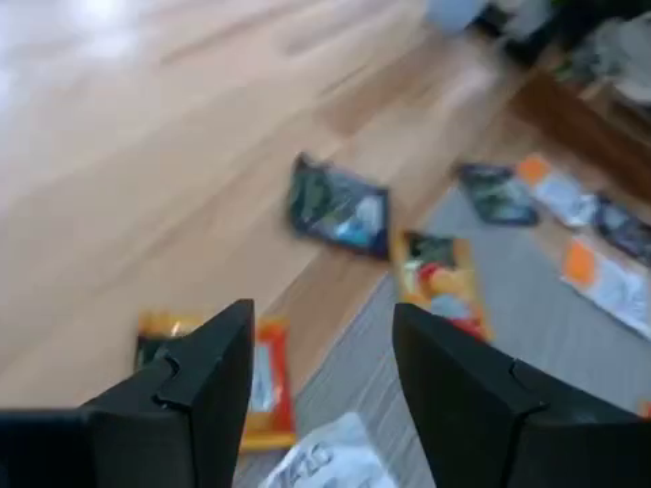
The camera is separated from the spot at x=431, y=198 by 14 inches.
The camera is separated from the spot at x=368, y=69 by 17 inches.
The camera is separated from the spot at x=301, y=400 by 9 inches.
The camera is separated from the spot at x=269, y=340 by 9 inches.
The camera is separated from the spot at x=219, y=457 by 3 inches.
